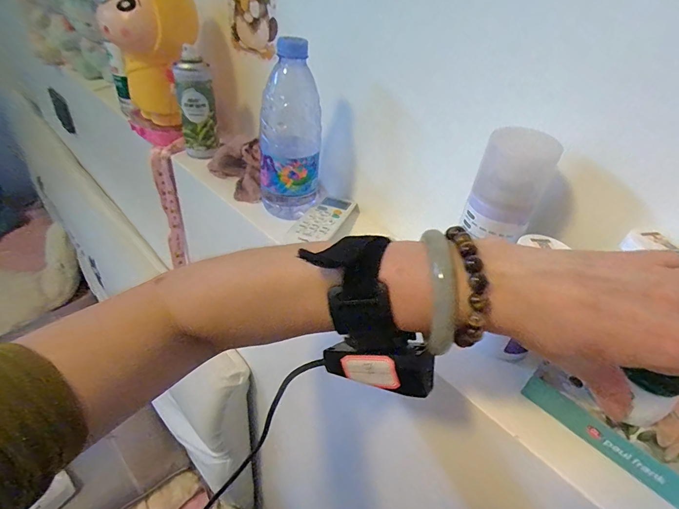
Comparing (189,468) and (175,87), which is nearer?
(175,87)

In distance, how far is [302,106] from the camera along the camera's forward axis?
405mm

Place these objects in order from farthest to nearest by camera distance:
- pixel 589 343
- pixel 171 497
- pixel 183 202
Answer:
pixel 171 497 > pixel 183 202 > pixel 589 343

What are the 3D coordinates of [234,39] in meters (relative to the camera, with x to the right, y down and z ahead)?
(-0.162, -0.331, 0.572)

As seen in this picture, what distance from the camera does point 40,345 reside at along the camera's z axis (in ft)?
0.667

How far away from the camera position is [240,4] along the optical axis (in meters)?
0.547

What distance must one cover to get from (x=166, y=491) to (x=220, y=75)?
0.860 metres

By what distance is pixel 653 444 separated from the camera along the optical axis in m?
0.246

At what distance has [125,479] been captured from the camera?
0.780 meters

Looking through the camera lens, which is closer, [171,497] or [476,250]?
[476,250]

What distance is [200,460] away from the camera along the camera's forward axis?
2.784 ft

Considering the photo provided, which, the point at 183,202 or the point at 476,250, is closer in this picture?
the point at 476,250

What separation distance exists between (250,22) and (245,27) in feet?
0.056

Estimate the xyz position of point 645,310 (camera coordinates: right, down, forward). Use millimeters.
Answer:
(149, 27, 181)

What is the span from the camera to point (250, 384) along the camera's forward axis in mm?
659

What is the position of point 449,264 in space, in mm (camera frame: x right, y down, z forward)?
(58, 5, 196)

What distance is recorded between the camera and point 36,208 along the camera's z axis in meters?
1.473

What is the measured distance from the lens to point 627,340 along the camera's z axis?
0.183 metres

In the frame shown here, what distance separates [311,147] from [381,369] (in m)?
0.288

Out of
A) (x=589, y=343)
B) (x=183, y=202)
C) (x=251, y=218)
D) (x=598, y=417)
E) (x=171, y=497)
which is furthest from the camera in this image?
(x=171, y=497)

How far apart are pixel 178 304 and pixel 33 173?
4.949 ft

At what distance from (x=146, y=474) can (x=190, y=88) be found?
79.1 cm

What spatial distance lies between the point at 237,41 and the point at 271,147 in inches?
10.59
